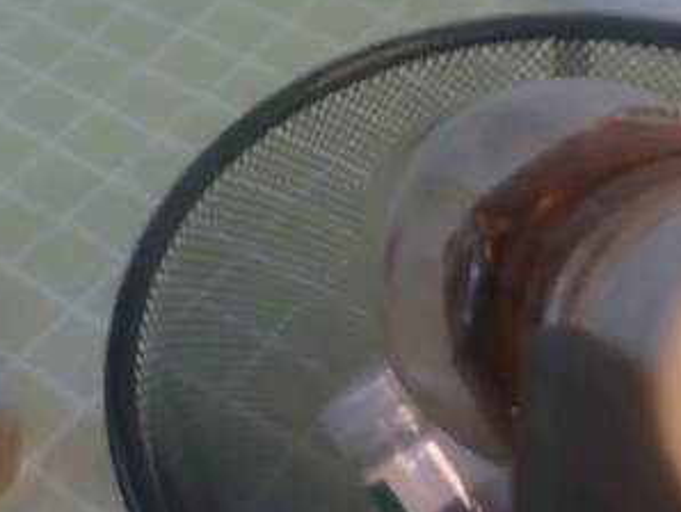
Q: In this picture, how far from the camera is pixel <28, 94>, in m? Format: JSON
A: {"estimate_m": 0.820}
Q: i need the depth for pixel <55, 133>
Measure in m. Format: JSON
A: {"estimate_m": 0.797}
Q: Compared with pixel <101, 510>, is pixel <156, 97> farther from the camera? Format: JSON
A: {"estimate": true}
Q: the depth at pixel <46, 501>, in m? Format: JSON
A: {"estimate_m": 0.628}
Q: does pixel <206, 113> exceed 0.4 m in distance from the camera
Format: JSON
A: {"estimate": true}
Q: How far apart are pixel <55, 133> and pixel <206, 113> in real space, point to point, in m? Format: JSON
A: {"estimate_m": 0.089}
